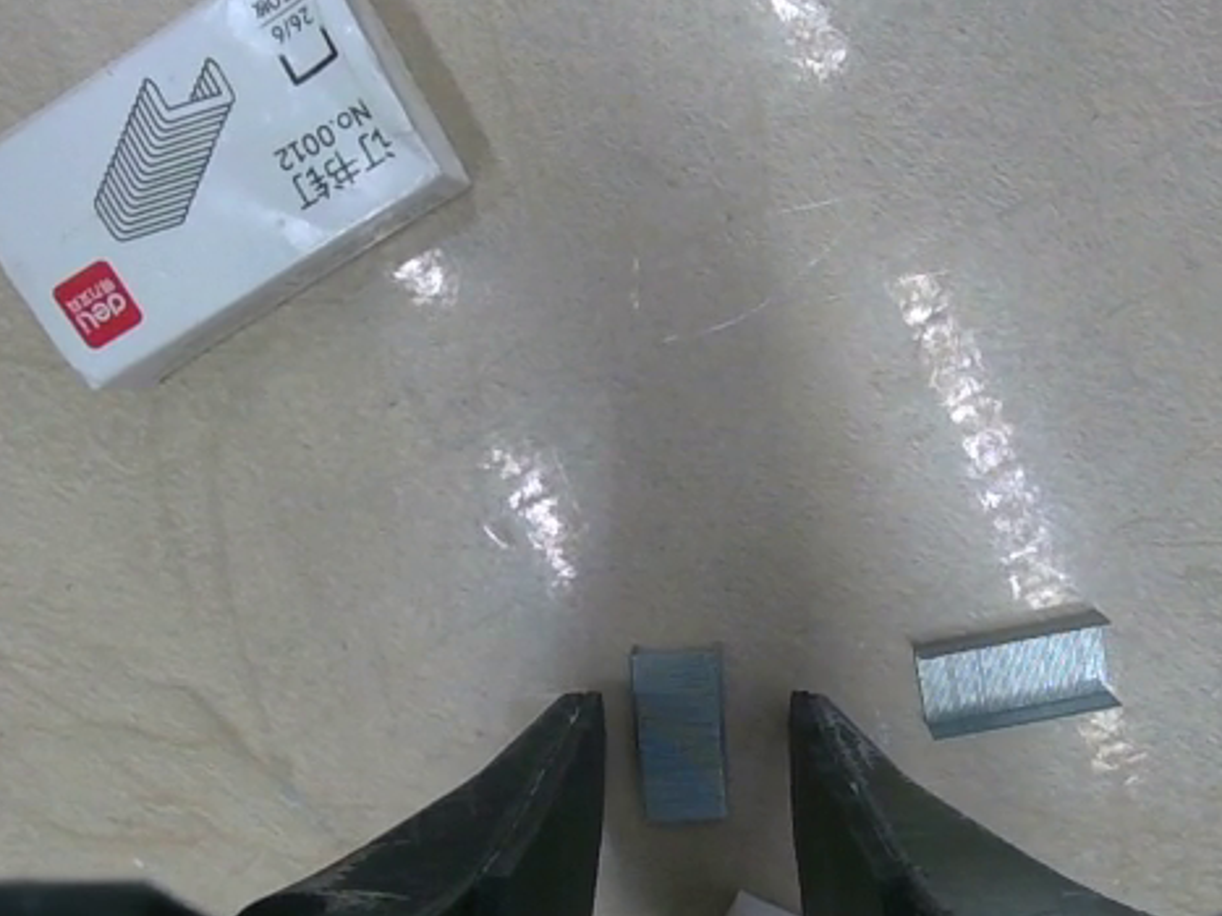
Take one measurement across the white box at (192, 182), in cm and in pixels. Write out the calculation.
Physical size ≈ 5.5 cm
Opposite edges: (18, 291), (395, 56)
Size in pixels = sqrt((395 - 18)^2 + (291 - 56)^2) = 444 px
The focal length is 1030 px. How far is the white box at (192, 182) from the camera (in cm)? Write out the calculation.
Distance from the camera = focal length * physical size / size in pixels = 1030 * 5.5 / 444 = 12.8 cm
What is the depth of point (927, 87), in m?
0.13
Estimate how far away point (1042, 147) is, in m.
0.13
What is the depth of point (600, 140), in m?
0.13
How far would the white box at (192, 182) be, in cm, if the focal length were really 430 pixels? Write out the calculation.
Distance from the camera = focal length * physical size / size in pixels = 430 * 5.5 / 444 = 5.3 cm
